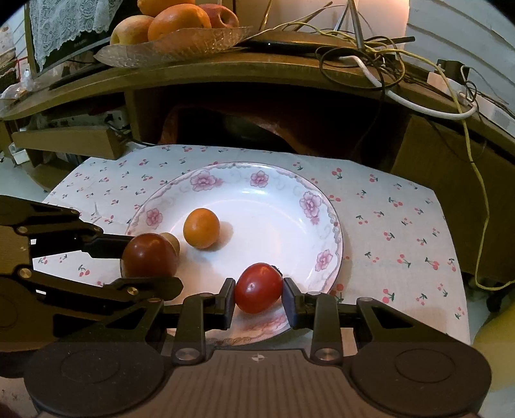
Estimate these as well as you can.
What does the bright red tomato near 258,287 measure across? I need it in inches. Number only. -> 1.3
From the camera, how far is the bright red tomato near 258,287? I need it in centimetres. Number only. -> 13.5
